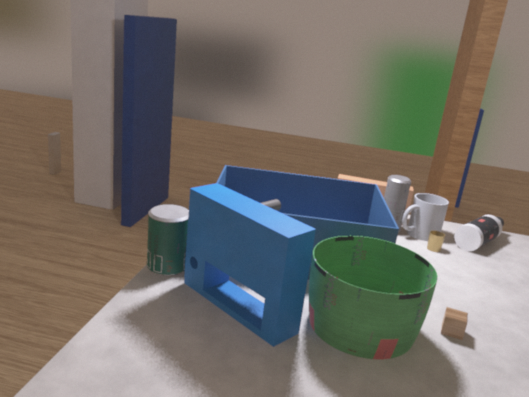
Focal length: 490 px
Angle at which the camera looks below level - 20°
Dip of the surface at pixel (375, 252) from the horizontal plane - 89°
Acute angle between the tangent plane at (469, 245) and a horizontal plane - 90°
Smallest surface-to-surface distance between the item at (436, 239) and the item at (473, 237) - 4.8 centimetres
